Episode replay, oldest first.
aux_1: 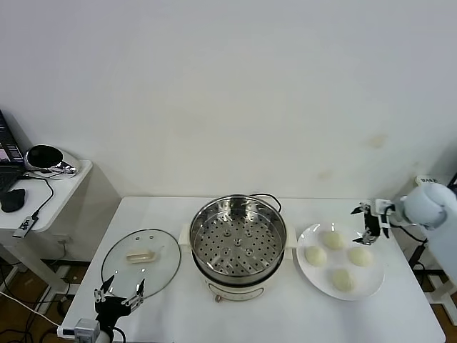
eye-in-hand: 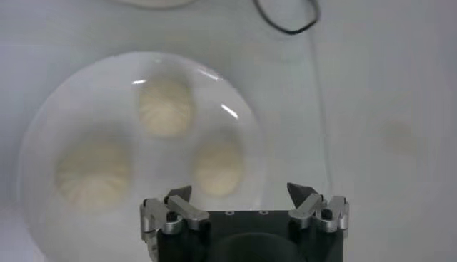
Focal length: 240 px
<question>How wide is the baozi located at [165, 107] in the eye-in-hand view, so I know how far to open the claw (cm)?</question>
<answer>7.6 centimetres</answer>
